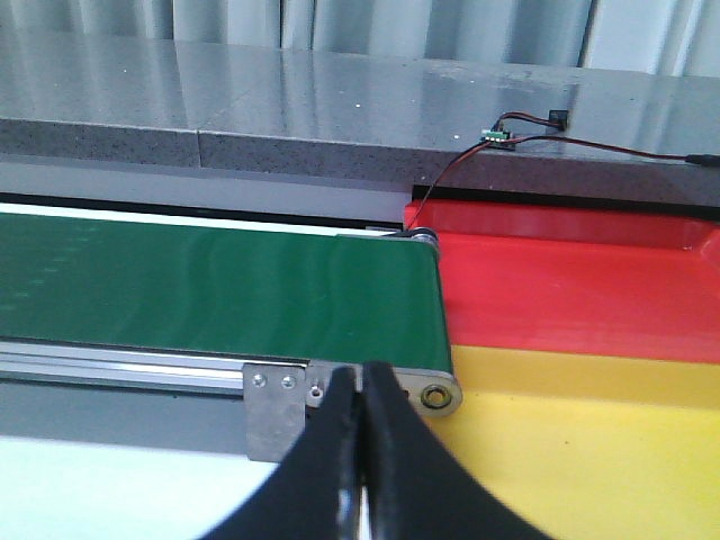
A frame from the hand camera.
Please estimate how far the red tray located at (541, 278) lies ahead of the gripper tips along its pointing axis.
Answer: 37.8 cm
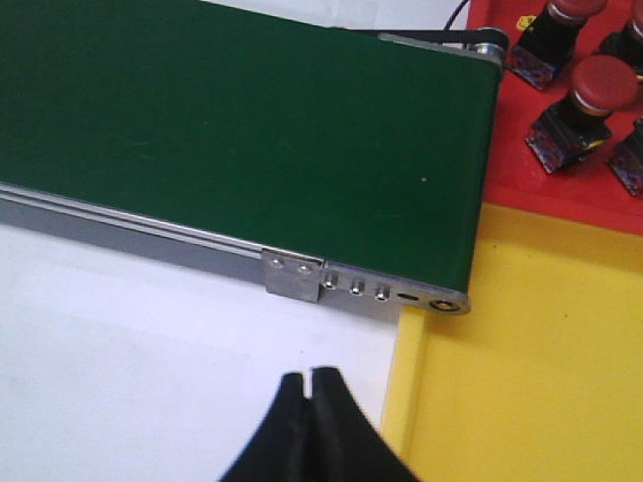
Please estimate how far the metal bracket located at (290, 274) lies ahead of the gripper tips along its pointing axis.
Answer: 19.8 cm
